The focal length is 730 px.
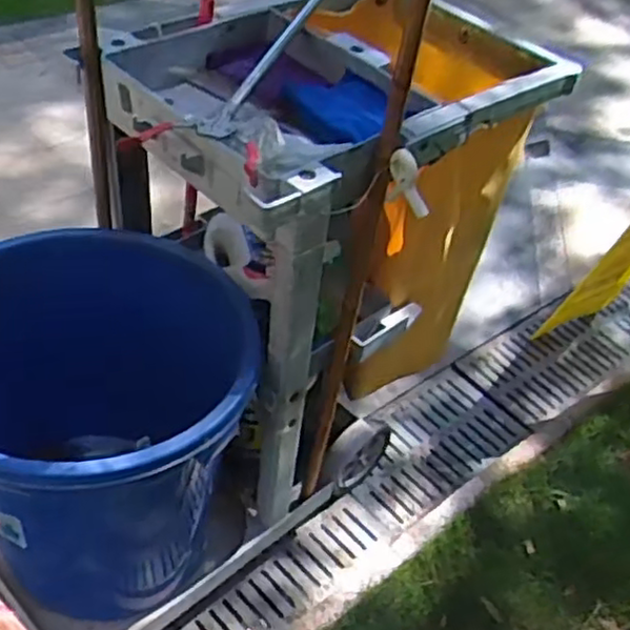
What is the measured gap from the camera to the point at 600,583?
147.2cm

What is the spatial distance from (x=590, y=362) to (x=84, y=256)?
144.1cm

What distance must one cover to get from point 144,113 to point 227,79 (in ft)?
0.59

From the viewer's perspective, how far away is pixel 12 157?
98.61 inches

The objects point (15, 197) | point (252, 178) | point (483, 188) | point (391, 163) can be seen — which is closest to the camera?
point (252, 178)

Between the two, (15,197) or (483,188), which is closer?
(483,188)

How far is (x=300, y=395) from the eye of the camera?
45.97 inches

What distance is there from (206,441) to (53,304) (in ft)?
1.39

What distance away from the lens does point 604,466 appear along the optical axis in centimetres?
173.1

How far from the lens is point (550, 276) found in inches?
89.33

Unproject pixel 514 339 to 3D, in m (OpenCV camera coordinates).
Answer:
(0.552, 0.069, 2.041)

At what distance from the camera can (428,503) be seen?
1.69 m

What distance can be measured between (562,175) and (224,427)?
1.83 metres

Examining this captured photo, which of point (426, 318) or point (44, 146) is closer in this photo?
point (426, 318)

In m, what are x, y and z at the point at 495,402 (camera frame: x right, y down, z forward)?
(0.473, 0.230, 1.916)

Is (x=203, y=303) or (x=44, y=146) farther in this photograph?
(x=44, y=146)

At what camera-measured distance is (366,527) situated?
160.0 cm

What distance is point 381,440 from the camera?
163.7cm

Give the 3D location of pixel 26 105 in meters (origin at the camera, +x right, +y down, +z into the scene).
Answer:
(-1.032, -0.745, 2.676)

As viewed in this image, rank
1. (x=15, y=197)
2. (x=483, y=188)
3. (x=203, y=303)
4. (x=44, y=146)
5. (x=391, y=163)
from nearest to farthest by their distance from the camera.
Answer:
1. (x=391, y=163)
2. (x=203, y=303)
3. (x=483, y=188)
4. (x=15, y=197)
5. (x=44, y=146)

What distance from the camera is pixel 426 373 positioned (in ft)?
6.34

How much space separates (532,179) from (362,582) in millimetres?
1570

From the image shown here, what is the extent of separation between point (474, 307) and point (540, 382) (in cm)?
29.4
